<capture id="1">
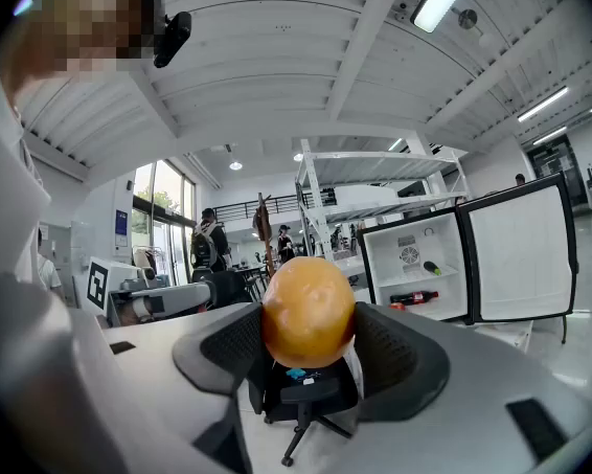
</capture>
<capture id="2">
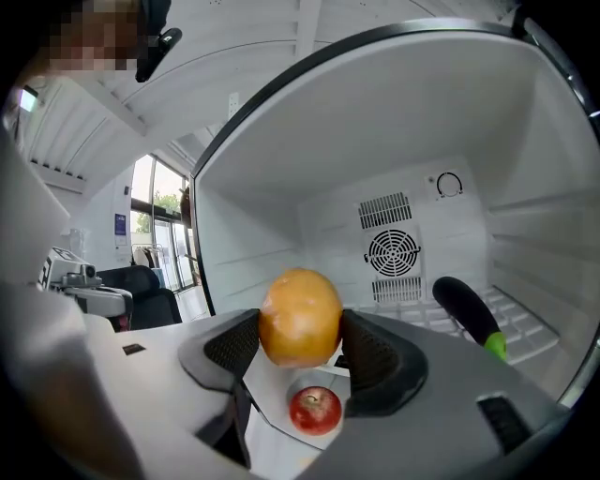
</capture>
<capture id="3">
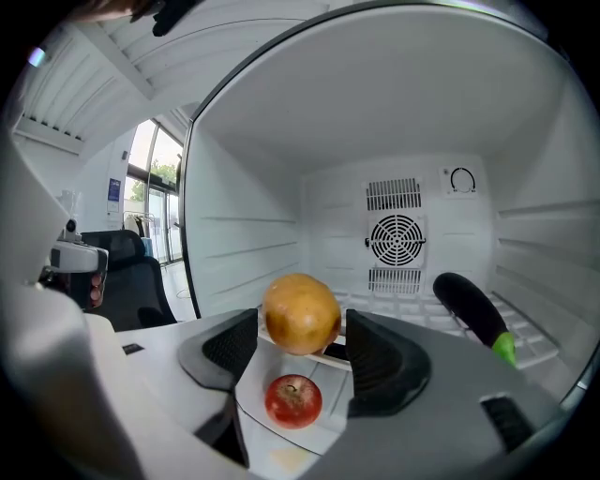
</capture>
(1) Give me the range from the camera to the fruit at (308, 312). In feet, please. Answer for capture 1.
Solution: 0.3 feet
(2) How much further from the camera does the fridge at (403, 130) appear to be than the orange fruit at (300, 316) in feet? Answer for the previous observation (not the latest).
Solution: 0.1 feet
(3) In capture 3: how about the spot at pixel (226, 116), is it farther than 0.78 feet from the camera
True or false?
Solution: false
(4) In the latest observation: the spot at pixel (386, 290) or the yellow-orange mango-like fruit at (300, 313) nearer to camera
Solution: the yellow-orange mango-like fruit at (300, 313)
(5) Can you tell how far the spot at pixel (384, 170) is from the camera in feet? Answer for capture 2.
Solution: 0.7 feet
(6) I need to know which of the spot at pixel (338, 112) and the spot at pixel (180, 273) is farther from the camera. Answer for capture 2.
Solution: the spot at pixel (180, 273)
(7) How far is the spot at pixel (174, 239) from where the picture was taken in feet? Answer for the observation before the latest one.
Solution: 12.2 feet
